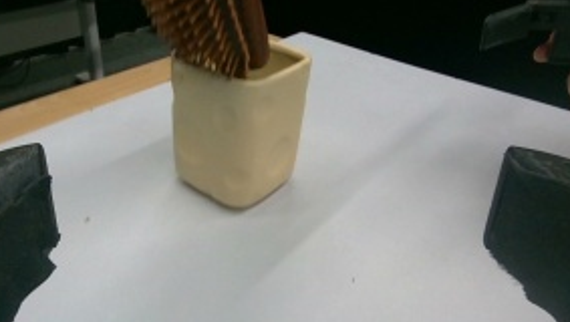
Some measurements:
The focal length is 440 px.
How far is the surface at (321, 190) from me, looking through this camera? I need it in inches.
14.9 inches or so.

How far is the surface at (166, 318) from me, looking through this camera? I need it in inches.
9.9 inches or so.

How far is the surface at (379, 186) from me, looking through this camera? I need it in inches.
15.6 inches or so.

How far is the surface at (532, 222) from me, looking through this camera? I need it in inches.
3.2 inches or so.

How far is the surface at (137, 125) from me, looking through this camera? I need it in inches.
17.1 inches or so.

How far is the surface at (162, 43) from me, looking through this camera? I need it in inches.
93.1 inches or so.

